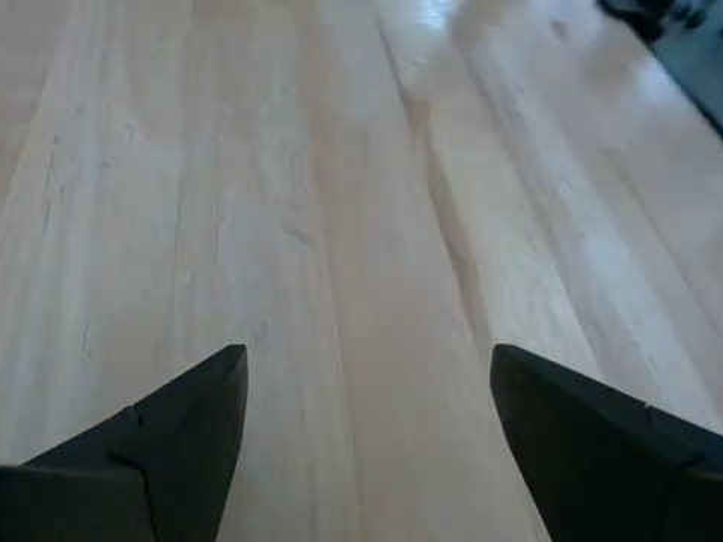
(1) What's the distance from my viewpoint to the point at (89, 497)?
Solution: 46 millimetres.
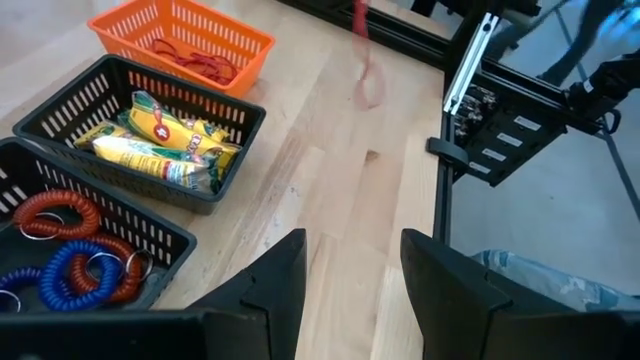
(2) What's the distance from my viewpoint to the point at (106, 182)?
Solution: 276 millimetres.
